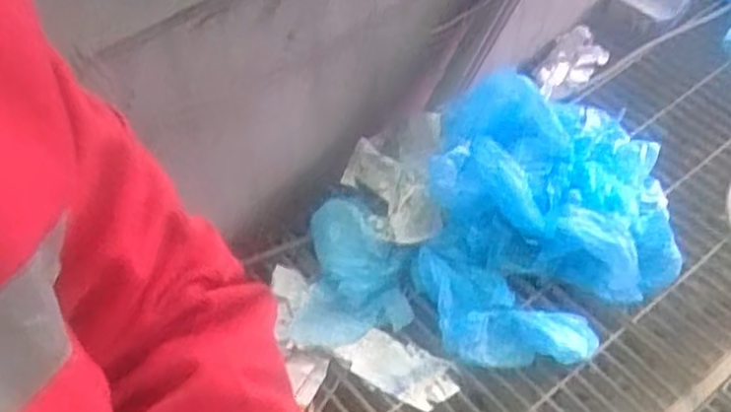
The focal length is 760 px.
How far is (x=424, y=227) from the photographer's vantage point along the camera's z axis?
1.610 metres

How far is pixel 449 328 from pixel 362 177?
390mm

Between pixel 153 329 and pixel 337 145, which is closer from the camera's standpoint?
pixel 153 329

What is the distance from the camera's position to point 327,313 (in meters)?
1.579

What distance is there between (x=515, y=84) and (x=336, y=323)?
62.0cm

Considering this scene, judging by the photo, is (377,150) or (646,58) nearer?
(377,150)

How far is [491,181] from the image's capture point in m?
1.538

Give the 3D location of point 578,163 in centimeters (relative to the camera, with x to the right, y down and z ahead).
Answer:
(45.0, -9.1, 160.9)

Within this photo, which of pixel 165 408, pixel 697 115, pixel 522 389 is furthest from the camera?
pixel 697 115

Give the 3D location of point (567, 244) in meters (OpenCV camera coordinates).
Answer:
(0.415, 0.080, 1.560)

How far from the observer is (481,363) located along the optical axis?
1.519 meters

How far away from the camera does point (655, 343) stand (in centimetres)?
159.2

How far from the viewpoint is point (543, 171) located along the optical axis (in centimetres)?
160.3

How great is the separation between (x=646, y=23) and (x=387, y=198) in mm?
968

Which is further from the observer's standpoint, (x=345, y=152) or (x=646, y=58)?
(x=646, y=58)

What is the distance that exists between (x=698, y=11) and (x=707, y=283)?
2.488 feet

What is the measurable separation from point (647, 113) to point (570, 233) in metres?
0.538

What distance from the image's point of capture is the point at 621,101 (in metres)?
1.928

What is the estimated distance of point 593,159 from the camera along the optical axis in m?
1.606

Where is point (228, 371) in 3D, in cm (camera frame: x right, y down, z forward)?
(-5.9, 7.0, 32.5)

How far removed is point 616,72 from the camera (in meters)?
1.818

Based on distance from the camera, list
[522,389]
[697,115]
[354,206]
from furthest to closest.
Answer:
[697,115], [354,206], [522,389]

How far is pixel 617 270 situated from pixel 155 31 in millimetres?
997
